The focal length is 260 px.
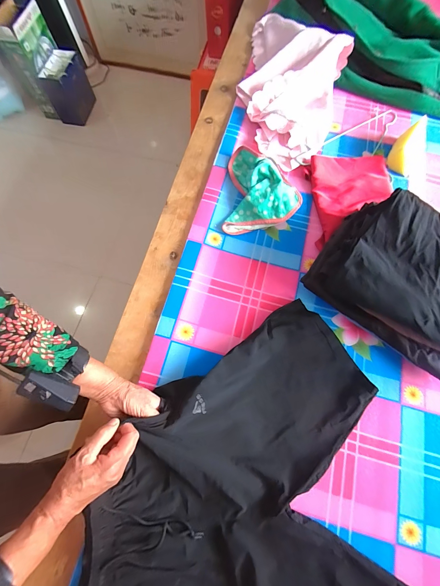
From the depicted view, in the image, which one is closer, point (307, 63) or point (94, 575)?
point (94, 575)

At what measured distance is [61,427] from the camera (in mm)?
1121

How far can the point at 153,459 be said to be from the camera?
0.449m

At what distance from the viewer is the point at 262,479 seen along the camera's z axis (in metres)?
0.473

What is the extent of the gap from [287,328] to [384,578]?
44.2 cm

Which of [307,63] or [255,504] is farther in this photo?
[307,63]

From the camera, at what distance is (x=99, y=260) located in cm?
201.2

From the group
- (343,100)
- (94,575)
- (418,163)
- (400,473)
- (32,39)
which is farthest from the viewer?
(32,39)

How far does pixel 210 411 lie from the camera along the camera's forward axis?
0.474 metres

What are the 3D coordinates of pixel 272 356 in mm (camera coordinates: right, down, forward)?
(111, 134, 546)

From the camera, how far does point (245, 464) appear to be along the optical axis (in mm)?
475

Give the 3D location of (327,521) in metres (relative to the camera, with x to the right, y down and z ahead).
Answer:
(0.194, 0.413, 0.470)

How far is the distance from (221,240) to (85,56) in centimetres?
216.1

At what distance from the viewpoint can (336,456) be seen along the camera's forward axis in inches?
19.91

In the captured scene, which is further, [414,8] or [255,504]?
[414,8]

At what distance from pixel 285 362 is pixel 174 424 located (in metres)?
0.259

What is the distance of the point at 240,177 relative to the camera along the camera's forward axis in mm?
697

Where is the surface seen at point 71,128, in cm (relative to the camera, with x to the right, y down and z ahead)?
(-92.1, -102.4, 161.8)

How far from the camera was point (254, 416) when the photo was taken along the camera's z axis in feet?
1.683

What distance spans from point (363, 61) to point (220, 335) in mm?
940

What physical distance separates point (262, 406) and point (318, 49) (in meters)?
1.013

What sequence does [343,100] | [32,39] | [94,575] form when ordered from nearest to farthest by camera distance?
[94,575] < [343,100] < [32,39]

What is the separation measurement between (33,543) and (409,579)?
1.919 feet
